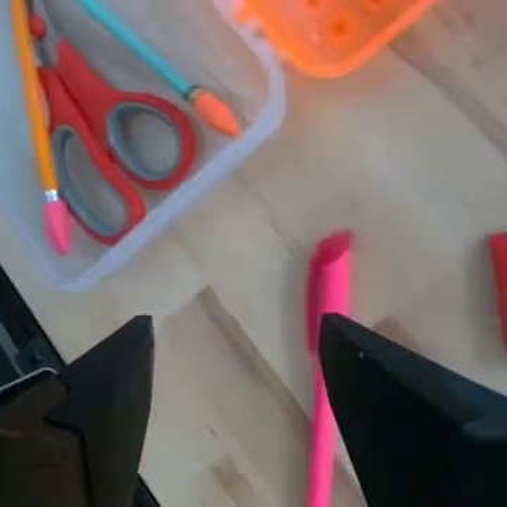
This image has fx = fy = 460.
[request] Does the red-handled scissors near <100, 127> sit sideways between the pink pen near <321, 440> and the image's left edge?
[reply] yes
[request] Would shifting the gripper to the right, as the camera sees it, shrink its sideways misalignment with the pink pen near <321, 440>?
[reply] yes
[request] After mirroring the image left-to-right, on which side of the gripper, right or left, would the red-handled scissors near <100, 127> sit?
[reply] right
